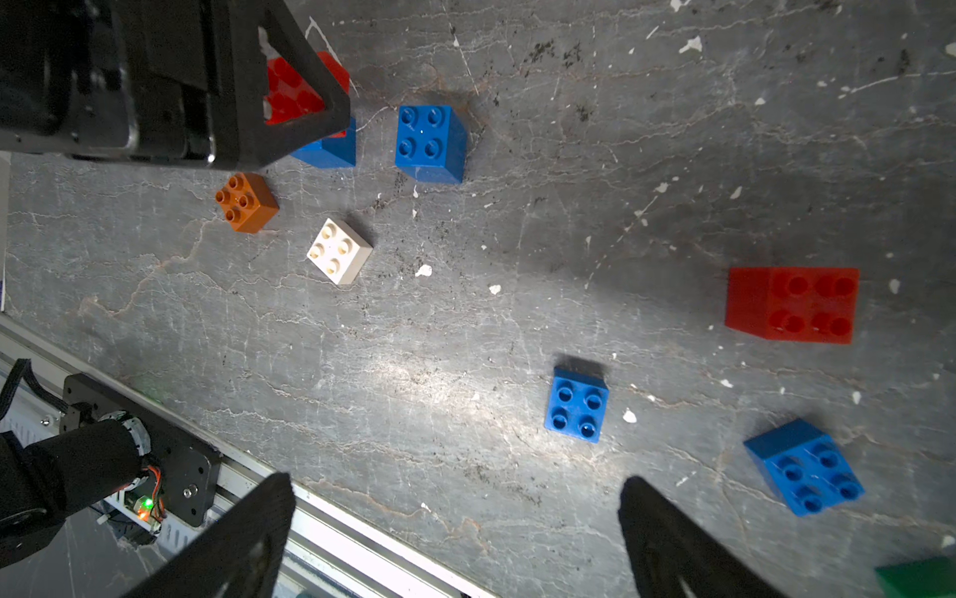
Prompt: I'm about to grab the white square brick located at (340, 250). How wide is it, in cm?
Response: 3.6 centimeters.

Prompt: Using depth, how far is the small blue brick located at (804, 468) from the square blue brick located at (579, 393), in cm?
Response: 11.3 centimeters.

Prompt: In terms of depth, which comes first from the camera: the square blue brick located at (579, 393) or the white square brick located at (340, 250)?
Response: The square blue brick.

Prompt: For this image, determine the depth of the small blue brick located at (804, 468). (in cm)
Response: 17.1 centimeters.

